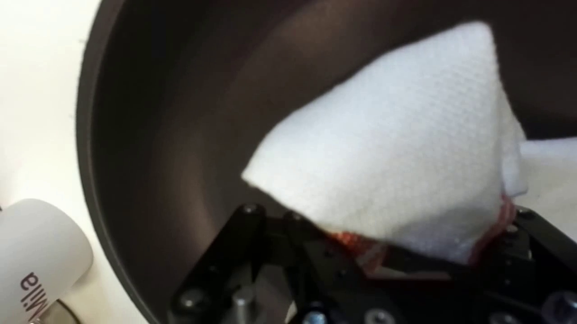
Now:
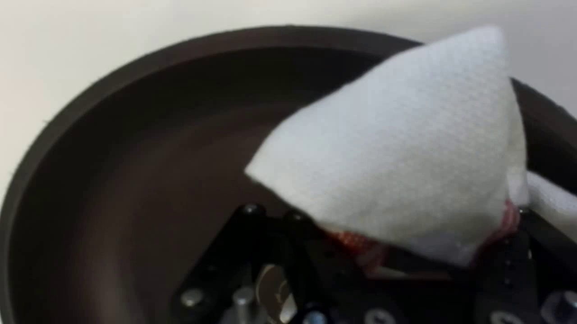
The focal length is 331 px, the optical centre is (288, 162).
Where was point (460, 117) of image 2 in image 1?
moved
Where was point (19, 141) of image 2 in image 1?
[72, 70]
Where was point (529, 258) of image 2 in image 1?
on the gripper
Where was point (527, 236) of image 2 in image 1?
on the gripper
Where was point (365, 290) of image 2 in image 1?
on the gripper
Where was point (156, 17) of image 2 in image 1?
out of view
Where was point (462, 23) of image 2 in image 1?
out of view
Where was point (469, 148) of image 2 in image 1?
moved
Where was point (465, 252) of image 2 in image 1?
moved
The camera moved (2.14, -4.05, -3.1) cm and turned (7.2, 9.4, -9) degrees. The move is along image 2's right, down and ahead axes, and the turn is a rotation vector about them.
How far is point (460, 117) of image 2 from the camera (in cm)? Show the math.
In image 1: it moved, so can't triangulate
Depth by eye ≈ 10.4 cm
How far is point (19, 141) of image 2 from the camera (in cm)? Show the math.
In image 1: (72, 70)
Lens distortion: small
Corrected for the turn = (72, 70) rotated by (-7.2, -9.4, 9) degrees = (11, 65)
Parallax in y = 65 - 141 = -76 px
Pixels from centre = 65 - 162 = -97 px
Depth = (focal length × move down - pixels from centre × move ahead) / parallax = (331 × (-4.05) - (-97) × (-3.1)) / (-76) = (-1340.55 - 300.7) / (-76) = -1641.25 / (-76) = 21.6 cm
